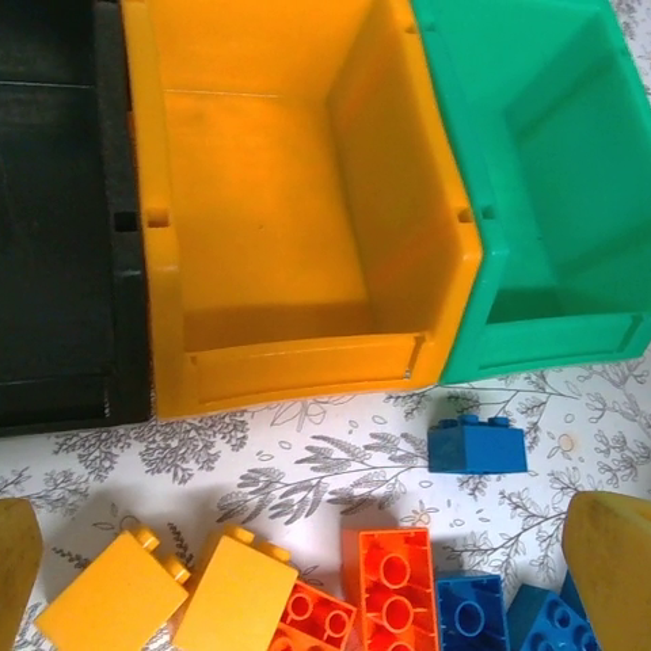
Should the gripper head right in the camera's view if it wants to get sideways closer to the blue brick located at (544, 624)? Yes
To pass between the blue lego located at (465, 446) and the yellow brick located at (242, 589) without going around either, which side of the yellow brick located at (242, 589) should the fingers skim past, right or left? Right
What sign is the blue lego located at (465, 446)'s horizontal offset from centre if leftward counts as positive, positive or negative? Negative
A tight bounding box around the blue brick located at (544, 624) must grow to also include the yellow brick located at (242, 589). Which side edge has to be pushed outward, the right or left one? Left
